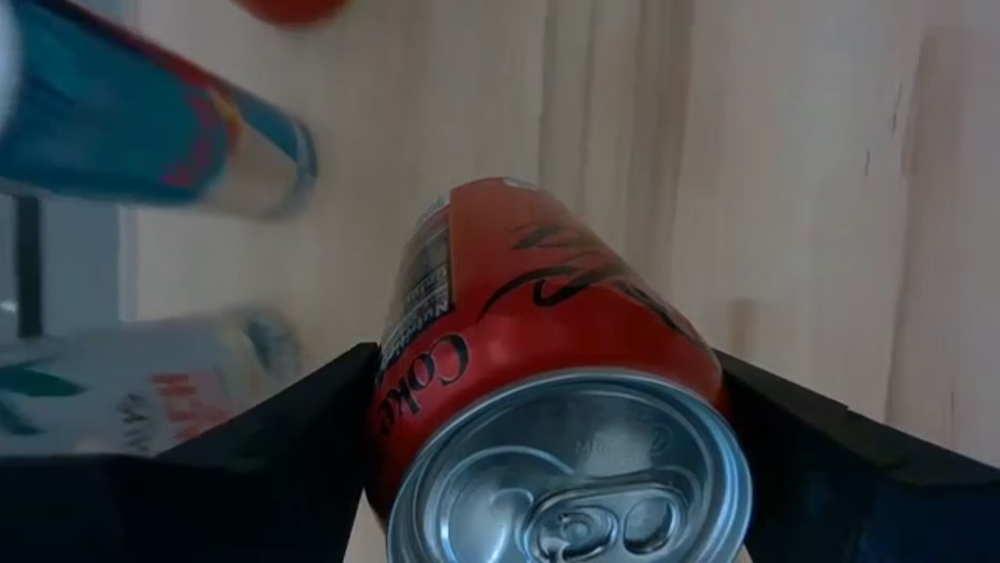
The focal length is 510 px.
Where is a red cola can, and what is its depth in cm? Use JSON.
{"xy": [557, 455], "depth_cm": 7.4}
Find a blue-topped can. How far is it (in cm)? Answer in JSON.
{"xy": [130, 130], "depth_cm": 13.0}
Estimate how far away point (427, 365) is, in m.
0.077
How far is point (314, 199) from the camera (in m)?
0.235
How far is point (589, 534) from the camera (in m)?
0.077
